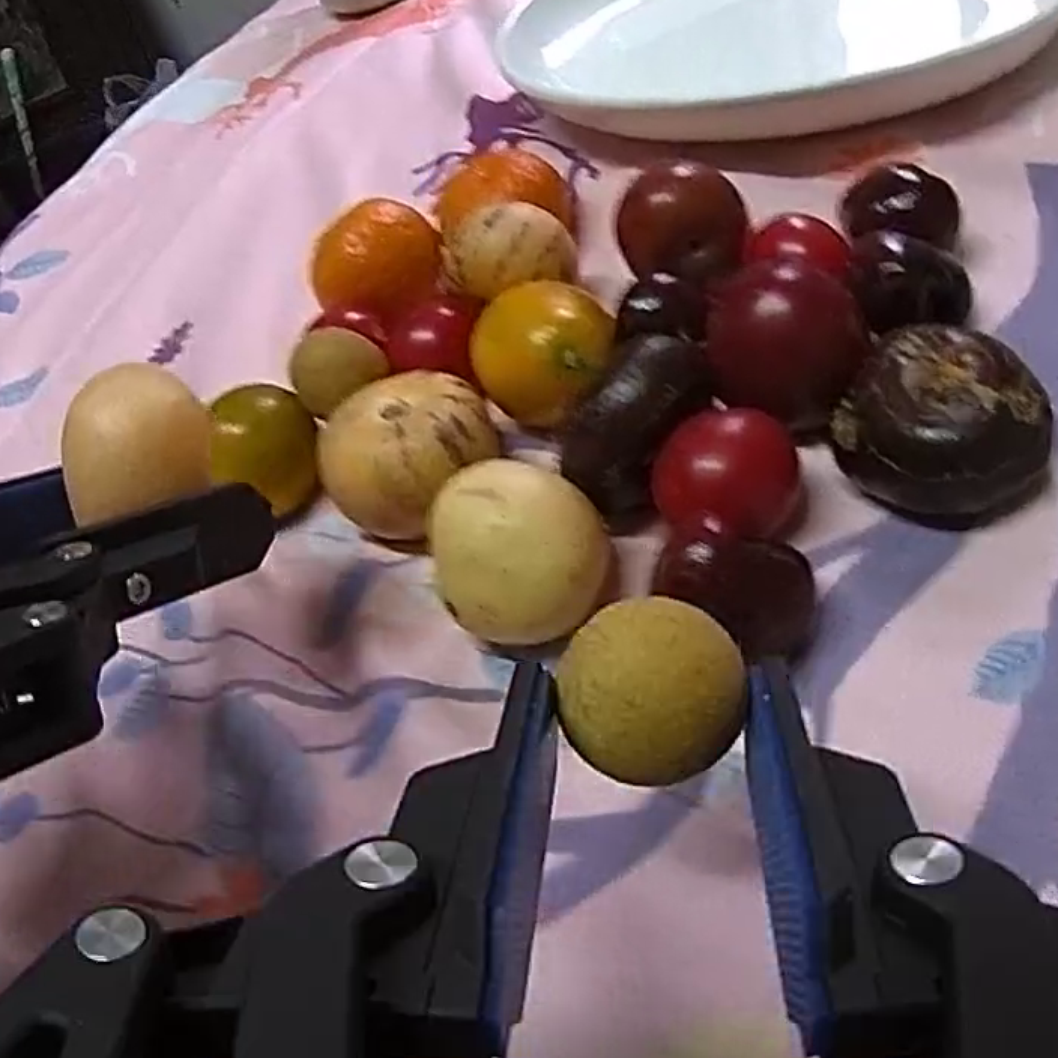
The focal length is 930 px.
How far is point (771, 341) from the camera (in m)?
0.205
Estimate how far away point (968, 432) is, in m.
0.181
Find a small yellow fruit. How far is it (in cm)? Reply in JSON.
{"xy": [648, 669], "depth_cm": 10.8}
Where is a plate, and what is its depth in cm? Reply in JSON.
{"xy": [822, 11], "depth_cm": 37.7}
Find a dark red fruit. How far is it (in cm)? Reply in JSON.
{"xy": [731, 466], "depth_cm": 18.8}
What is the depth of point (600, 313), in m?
0.232
